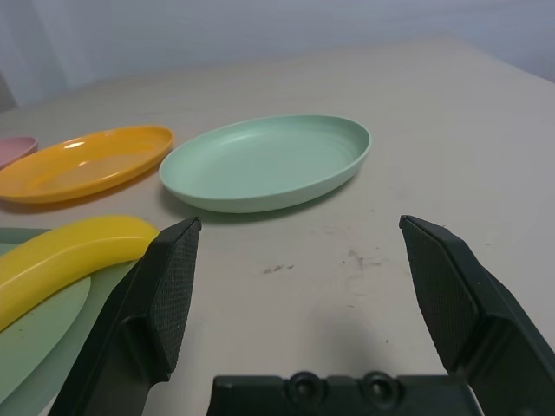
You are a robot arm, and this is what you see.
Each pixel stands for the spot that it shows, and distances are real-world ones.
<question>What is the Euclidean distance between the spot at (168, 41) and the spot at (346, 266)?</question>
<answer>approximately 32.0 inches</answer>
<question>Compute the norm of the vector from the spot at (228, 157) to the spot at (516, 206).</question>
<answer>approximately 10.1 inches</answer>
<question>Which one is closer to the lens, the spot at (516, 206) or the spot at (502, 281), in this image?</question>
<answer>the spot at (502, 281)</answer>
